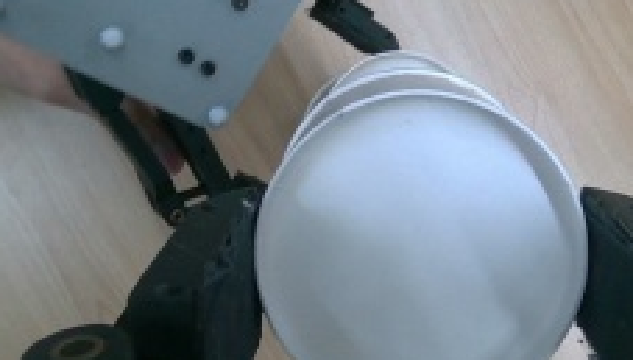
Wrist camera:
Operator: Depth check: which is nearer the camera, point 188,246 or point 564,12?
Robot: Point 188,246.
Operator: Ranking point 48,300 and point 277,274 by distance from the camera, which comes out farther?
Robot: Point 48,300.
Operator: What's the z-distance of point 132,269 from the camera?
Robot: Roughly 375 mm.
Operator: From the camera, how far is point 191,40?
Robot: Roughly 179 mm.
Operator: Say the depth of point 503,308.
Robot: Roughly 90 mm.
Operator: Please give distance of point 188,246 from point 132,269.
Robot: Roughly 311 mm.
